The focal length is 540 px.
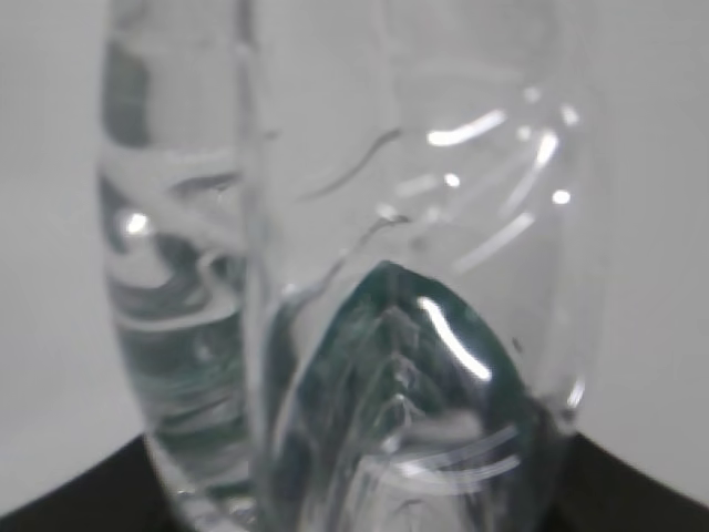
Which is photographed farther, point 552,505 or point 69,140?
point 69,140

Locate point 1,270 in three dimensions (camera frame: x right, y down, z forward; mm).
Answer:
(-160, 11, 247)

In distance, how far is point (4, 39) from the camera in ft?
0.804

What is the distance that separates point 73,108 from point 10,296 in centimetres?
10.3

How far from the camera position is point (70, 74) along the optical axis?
28.5cm

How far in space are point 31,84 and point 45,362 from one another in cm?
13.6

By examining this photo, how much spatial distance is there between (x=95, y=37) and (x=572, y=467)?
32.2 centimetres

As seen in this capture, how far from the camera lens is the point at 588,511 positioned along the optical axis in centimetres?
6.1

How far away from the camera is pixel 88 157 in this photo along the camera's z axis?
296mm

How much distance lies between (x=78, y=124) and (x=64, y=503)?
27.1 centimetres

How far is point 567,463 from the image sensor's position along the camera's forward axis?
73 mm

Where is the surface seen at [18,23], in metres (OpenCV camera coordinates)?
(-0.156, -0.102, 0.252)

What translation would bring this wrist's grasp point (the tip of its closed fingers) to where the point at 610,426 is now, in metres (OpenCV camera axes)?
(0.133, 0.068, 0.164)

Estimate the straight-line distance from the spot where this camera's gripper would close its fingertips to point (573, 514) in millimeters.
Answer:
66

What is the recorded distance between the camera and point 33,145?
26.4 cm

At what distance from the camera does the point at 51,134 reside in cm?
27.5

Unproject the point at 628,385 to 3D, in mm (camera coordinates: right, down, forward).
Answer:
(142, 73, 286)

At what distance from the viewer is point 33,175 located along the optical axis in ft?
0.868

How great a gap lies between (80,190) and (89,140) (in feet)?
0.095

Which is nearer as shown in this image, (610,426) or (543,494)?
(543,494)

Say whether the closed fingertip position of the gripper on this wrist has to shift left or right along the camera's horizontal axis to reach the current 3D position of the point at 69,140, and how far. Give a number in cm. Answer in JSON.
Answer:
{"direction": "left", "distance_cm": 14.9}

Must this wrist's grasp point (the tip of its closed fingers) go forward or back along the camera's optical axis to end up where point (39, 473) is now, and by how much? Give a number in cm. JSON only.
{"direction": "forward", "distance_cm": 15.2}

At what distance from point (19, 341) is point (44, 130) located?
0.103 metres

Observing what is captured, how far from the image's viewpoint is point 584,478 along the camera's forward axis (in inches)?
2.71
